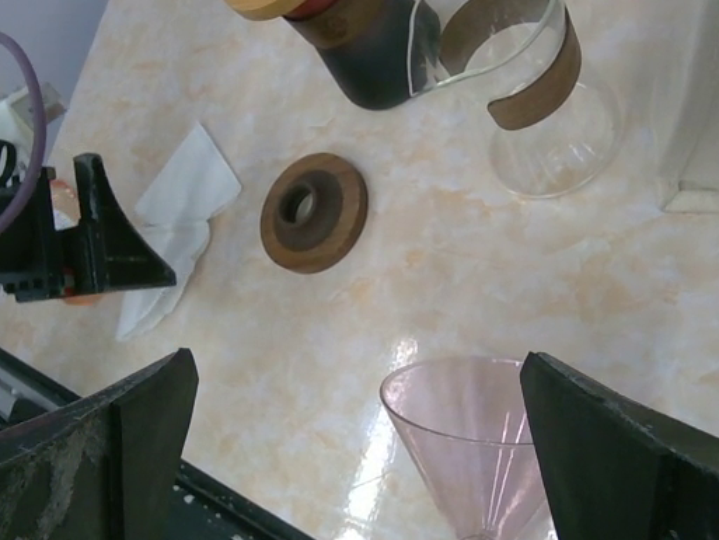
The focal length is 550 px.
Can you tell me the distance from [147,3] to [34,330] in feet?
1.400

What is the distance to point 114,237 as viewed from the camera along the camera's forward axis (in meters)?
0.414

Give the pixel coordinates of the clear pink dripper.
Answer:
(478, 459)

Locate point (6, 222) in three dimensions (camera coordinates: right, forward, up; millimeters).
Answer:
(-225, 353, 30)

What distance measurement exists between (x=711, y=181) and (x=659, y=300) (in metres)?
0.071

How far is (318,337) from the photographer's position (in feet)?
1.379

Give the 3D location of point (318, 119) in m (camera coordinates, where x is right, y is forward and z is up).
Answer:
(-0.035, 0.482, 0.130)

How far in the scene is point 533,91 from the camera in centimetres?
26.5

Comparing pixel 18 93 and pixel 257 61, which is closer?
pixel 18 93

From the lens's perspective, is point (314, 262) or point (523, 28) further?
point (314, 262)

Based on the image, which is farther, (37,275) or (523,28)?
(37,275)

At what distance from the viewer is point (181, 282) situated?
523 mm

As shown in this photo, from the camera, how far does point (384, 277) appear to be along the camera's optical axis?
1.319ft

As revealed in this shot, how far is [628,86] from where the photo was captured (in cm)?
34.1

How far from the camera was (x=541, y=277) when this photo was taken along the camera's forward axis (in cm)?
33.9

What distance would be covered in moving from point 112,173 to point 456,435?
508 millimetres

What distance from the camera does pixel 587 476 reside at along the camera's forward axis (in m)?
0.104

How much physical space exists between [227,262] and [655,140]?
13.74 inches
